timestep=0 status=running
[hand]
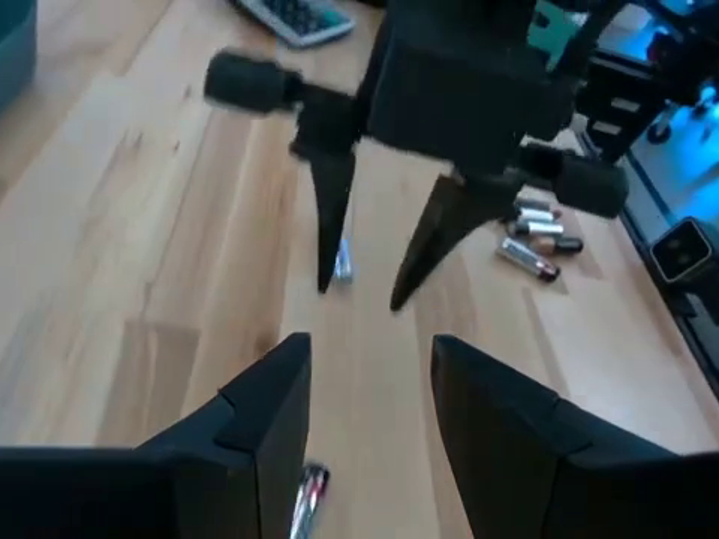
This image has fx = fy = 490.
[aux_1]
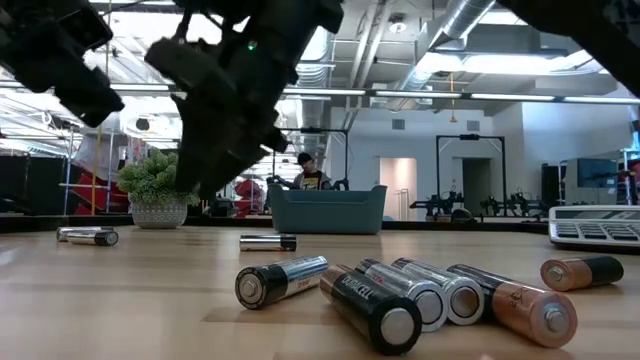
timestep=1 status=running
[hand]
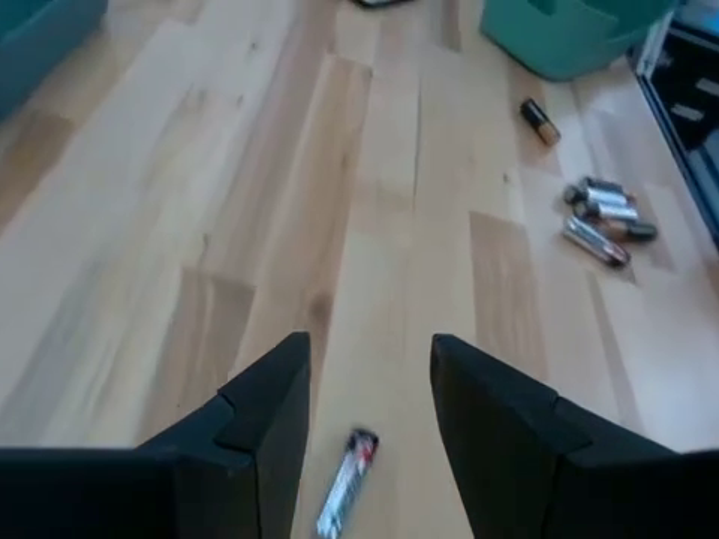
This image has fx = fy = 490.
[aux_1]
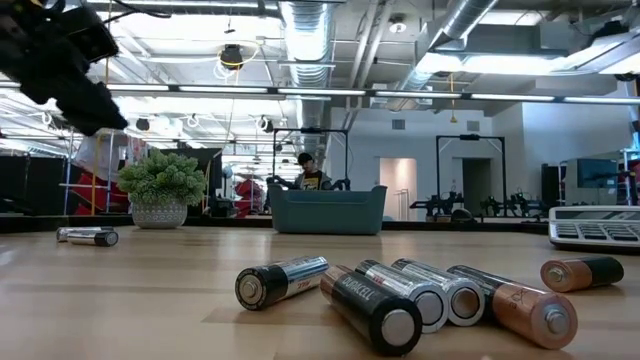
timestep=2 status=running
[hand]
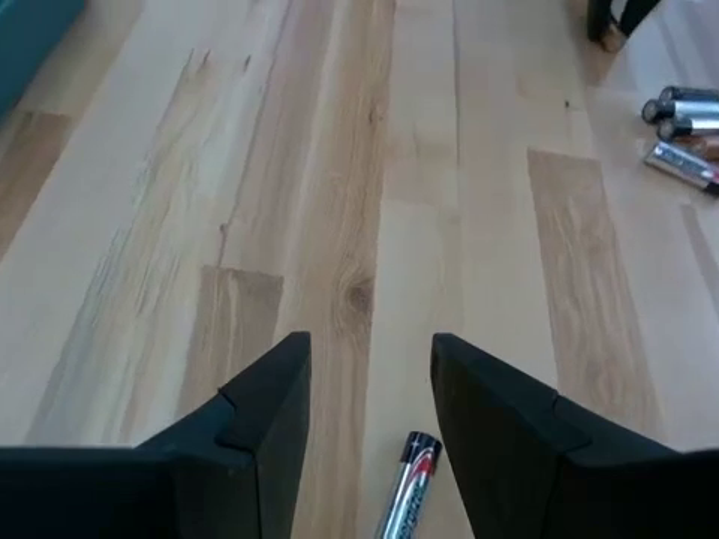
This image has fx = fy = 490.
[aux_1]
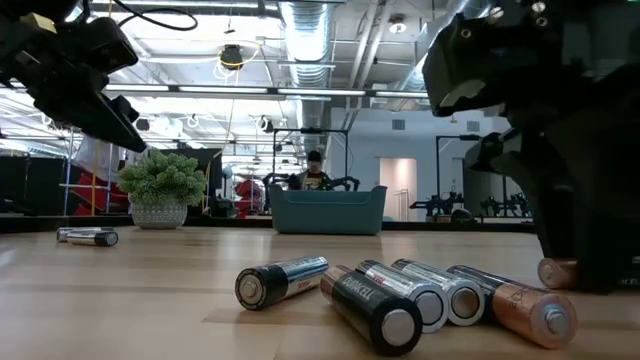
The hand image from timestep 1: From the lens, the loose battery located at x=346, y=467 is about 22.0 centimeters away.
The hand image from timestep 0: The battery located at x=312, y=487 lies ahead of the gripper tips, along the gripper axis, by 8.4 centimeters.
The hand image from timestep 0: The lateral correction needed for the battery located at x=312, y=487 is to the left.
